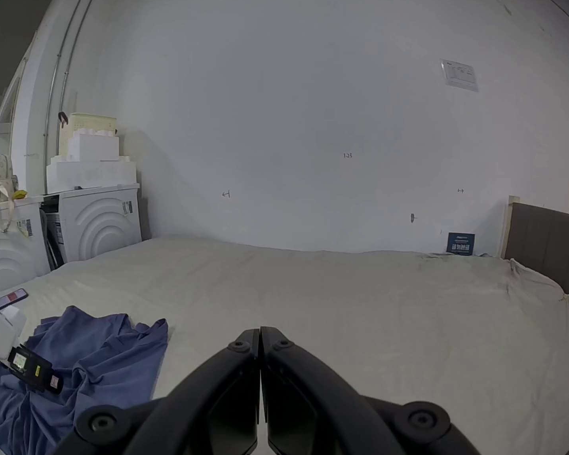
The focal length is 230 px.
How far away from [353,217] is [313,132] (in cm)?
45.3

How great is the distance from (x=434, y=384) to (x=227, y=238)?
3.785ft

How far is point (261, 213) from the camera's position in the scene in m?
1.167

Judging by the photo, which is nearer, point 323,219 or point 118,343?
point 118,343

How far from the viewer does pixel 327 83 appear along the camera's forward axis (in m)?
0.966

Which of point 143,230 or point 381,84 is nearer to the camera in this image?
point 381,84

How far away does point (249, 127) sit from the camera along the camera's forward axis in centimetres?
109.4

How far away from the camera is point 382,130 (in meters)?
0.958

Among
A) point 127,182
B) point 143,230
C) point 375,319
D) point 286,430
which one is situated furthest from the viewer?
point 143,230

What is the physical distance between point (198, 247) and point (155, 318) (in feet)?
2.007

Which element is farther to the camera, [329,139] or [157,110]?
[157,110]

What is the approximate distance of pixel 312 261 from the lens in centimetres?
91.8

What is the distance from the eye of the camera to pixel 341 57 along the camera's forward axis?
918 millimetres

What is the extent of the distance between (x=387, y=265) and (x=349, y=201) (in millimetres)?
366

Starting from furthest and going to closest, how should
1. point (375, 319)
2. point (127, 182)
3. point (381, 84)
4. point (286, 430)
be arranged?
point (127, 182) → point (381, 84) → point (375, 319) → point (286, 430)

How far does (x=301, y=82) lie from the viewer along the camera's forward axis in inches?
38.94

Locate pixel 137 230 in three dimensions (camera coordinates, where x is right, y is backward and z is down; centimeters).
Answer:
(-92.2, -121.8, 1.7)

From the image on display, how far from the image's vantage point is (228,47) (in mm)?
1015

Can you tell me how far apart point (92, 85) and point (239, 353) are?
2492 mm

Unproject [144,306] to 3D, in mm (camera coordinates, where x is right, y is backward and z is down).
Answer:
(-365, -492, 208)

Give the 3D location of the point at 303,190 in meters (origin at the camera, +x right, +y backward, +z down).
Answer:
(0.097, -1.096, -0.184)

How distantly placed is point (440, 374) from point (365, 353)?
0.160 m

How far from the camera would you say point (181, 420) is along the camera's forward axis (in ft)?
0.130
